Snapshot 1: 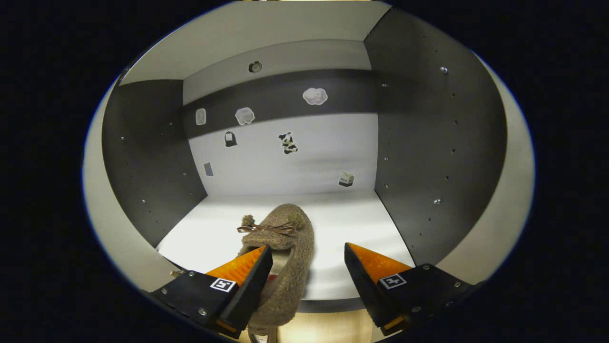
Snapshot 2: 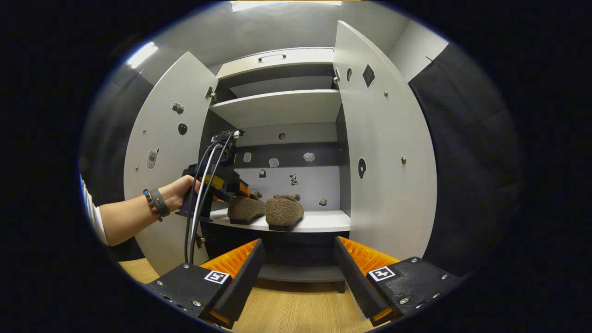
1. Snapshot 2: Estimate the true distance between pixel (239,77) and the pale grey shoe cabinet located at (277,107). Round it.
23 cm
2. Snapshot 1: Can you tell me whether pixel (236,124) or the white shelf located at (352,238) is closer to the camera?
the white shelf located at (352,238)
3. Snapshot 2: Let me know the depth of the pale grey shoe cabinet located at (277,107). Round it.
52 cm
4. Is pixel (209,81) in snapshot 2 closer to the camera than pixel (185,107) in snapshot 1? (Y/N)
N
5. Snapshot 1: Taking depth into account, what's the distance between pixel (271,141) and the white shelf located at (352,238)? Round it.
28 cm
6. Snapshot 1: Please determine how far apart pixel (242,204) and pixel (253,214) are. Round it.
7 cm
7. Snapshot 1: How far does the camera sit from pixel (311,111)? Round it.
30 cm
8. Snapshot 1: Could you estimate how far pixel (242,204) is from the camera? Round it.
37 cm
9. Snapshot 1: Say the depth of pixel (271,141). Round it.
33 cm
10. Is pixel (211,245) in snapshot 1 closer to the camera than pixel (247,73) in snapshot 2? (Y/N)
Y
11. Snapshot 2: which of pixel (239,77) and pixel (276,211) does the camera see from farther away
pixel (239,77)
